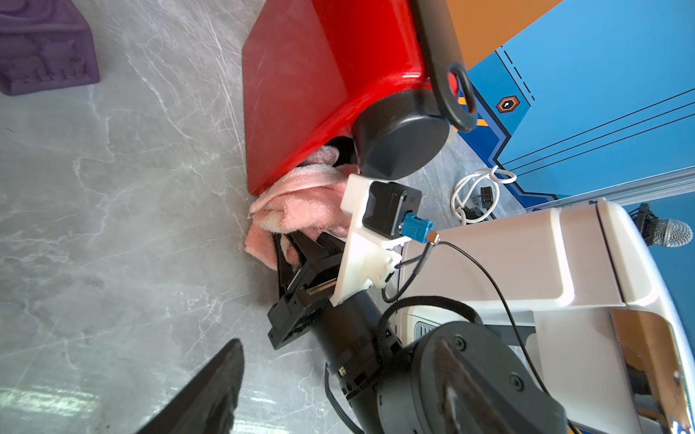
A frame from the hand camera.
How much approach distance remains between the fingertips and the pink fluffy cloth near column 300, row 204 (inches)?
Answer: 4.4 inches
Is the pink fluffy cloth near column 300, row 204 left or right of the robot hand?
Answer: left
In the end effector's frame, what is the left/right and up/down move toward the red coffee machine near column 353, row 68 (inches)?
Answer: right: 0.3 inches, up: 3.7 inches
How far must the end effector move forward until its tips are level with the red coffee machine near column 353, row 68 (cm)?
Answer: 10.4 centimetres
